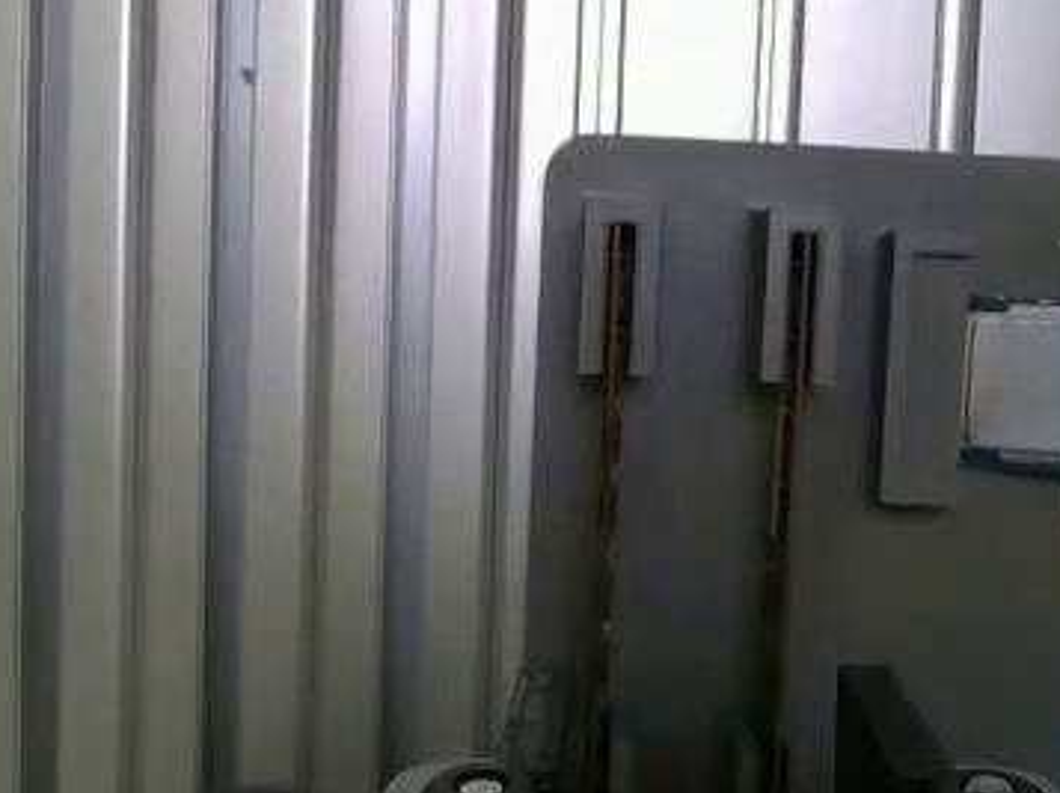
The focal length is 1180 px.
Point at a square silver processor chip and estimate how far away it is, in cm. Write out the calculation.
Location: (1049, 363)
Endpoints: (1042, 462), (1050, 305)
Size in pixels = √((1050 − 1042)² + (462 − 305)²) = 157 px
Real size ≈ 3.3 cm
Distance = focal length × real size ÷ size in pixels = 1180 × 3.3 ÷ 157 = 24.8 cm
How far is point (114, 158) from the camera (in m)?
0.252
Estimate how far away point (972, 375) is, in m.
0.249
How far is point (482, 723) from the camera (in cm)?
26.1
